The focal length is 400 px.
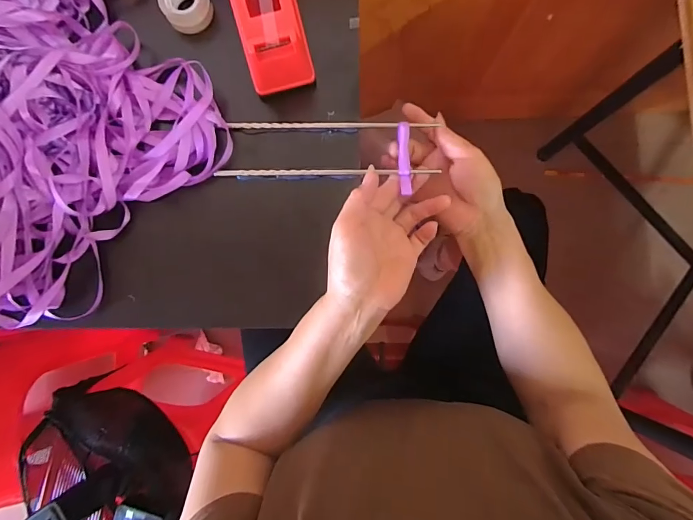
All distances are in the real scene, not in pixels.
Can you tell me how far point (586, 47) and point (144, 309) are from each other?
3.189 feet

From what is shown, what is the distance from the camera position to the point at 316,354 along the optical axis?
1.167 ft

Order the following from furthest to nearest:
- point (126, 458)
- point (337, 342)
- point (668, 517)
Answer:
point (126, 458), point (337, 342), point (668, 517)

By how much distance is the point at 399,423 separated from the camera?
1.189 feet

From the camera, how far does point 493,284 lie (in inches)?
16.30

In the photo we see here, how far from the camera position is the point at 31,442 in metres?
0.647

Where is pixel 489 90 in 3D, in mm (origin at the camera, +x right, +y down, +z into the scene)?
(365, -433, 1014)

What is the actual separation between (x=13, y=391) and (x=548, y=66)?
4.275ft

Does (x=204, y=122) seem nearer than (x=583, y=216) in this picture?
Yes

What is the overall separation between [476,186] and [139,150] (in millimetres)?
338

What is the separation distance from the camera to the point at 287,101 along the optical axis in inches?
16.14

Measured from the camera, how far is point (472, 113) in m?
1.126

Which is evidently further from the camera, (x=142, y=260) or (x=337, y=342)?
(x=142, y=260)

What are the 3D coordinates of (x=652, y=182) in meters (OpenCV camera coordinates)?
(0.912, -0.231, 1.182)

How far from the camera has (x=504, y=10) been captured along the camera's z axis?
707 millimetres

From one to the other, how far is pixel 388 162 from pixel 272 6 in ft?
0.569

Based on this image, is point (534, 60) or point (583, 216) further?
point (583, 216)

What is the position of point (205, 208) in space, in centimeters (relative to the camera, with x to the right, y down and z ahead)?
(-14.4, -5.3, 40.4)

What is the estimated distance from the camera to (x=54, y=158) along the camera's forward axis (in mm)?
371

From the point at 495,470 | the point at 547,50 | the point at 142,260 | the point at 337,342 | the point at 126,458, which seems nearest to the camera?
the point at 495,470

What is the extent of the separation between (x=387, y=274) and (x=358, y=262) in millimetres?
36

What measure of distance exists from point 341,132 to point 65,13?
12.09 inches

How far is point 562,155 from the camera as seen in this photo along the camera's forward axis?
128.9cm
